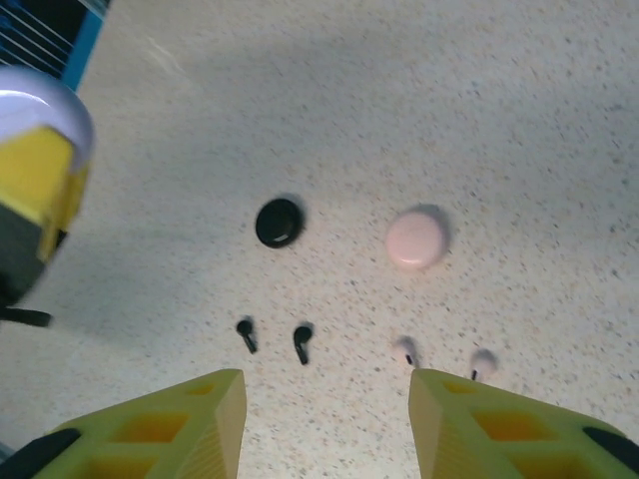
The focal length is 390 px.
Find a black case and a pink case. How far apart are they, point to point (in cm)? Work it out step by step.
Black case: pixel (279, 222), depth ~ 36.7 cm
Pink case: pixel (417, 239), depth ~ 30.8 cm
Gap in the image plane ~ 11.7 cm
Depth gap = 36.7 - 30.8 = 5.9 cm
Total distance = sqrt(gap in the image plane**2 + depth gap**2) = sqrt(11.7**2 + 5.9**2) = 13.1 cm
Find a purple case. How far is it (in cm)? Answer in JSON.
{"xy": [36, 100], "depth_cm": 16.5}
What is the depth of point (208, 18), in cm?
53.3
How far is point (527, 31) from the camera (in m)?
0.340
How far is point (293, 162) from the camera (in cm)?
40.4
